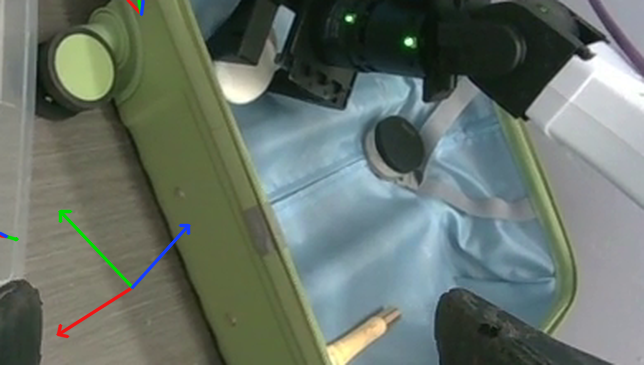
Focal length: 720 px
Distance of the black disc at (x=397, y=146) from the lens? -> roughly 74.9 cm
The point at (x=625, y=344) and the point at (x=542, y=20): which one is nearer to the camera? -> the point at (x=542, y=20)
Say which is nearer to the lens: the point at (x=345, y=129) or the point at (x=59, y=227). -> the point at (x=59, y=227)
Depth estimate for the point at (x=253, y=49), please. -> roughly 55.2 cm
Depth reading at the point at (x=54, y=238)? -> roughly 46.5 cm
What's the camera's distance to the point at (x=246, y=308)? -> roughly 48.8 cm
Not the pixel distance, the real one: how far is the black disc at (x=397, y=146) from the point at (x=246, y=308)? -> roughly 31.6 cm
